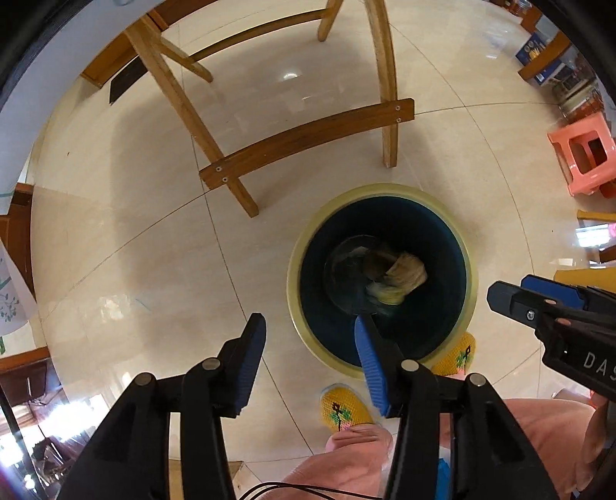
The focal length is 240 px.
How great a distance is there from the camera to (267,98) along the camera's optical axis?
529 millimetres

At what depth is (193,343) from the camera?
544 millimetres

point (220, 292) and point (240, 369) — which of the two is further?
point (220, 292)

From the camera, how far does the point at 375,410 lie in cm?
49.4

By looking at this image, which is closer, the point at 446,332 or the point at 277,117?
the point at 446,332

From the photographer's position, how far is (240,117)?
536 mm

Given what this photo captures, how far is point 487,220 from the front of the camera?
0.469 m

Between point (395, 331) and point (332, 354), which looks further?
point (395, 331)

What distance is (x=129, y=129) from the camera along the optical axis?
1.917ft

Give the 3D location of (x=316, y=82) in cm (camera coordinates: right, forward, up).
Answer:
(2.4, 51.6, 48.8)

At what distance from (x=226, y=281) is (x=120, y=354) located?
530mm

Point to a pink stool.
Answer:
[581,158]

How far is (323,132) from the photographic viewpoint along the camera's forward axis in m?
0.361

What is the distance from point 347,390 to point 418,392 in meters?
0.500

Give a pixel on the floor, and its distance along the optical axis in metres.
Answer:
(162, 231), 0.555 metres

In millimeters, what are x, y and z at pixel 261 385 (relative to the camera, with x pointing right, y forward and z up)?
(-113, 526, -311)

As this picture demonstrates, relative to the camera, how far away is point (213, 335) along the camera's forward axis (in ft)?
1.763

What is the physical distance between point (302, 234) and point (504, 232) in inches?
22.18

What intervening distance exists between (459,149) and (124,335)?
1.131 m
